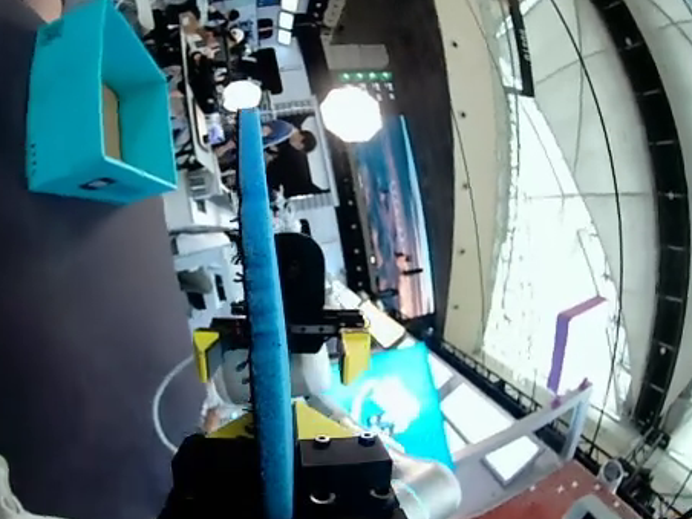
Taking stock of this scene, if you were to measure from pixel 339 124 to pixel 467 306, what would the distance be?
4160mm

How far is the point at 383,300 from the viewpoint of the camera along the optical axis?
23.525ft

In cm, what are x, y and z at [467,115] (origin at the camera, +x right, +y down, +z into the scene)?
(231.7, -261.5, 525.0)

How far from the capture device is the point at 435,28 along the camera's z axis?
4.917 meters

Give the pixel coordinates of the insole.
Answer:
[265, 363]

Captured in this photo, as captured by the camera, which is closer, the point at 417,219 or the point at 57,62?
the point at 57,62

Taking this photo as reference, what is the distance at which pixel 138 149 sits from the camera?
24.34 inches

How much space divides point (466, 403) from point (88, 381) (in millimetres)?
4193

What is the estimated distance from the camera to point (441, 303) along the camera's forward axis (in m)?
6.918

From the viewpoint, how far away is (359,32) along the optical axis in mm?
6384

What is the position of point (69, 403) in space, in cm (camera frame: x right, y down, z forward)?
(-37.3, 19.9, 29.2)

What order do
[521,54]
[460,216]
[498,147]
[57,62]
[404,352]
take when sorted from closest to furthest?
[57,62], [404,352], [521,54], [498,147], [460,216]

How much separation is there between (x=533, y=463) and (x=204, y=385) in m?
3.106

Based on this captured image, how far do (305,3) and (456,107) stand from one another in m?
4.416

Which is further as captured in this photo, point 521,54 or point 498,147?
point 498,147

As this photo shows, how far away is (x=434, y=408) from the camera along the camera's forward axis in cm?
165.9

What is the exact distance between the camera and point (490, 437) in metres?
1.873

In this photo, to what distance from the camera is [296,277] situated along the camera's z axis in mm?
290
